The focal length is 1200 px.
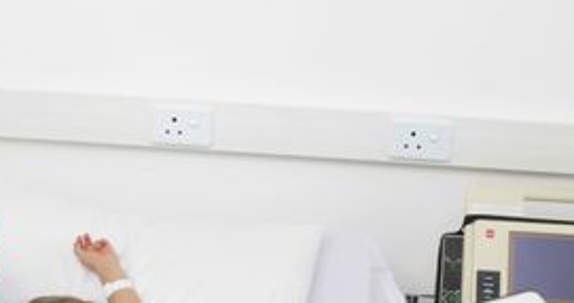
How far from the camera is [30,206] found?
91.7 inches

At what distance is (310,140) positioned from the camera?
250 centimetres

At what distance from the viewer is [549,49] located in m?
2.51

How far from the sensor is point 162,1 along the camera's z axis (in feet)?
8.17

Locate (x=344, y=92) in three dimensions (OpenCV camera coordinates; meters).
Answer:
(0.12, -0.12, 2.53)

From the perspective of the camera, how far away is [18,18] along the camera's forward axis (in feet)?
8.17

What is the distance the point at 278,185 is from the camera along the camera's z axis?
2.55 metres

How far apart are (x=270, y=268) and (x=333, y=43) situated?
0.53 metres

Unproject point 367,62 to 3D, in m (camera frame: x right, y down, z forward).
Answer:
(0.16, -0.18, 2.51)

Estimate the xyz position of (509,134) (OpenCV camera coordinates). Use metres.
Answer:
(0.45, -0.03, 2.50)

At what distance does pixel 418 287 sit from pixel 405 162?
0.27m

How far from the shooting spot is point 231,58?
2512 millimetres

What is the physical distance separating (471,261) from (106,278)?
0.67 meters

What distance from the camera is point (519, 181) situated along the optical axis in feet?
8.32

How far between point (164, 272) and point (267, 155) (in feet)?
1.31

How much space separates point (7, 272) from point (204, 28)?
2.15ft

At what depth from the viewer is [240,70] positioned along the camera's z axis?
252 cm

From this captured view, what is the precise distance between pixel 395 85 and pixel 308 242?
1.41 feet
